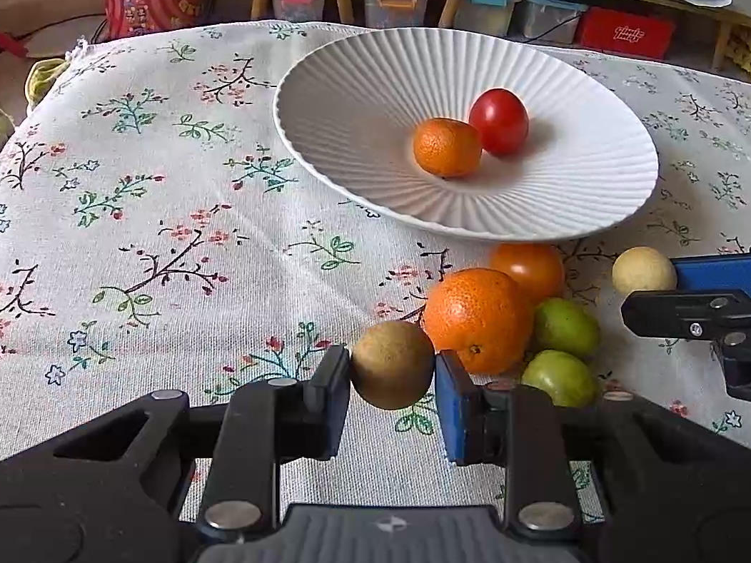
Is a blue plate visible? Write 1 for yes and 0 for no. 0
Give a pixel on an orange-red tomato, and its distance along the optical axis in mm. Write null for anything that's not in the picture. (529, 270), 216 mm
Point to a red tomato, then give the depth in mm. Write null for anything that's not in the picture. (500, 121), 289 mm
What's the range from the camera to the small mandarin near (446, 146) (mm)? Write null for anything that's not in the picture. about 265 mm
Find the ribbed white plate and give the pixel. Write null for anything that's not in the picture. (351, 108)
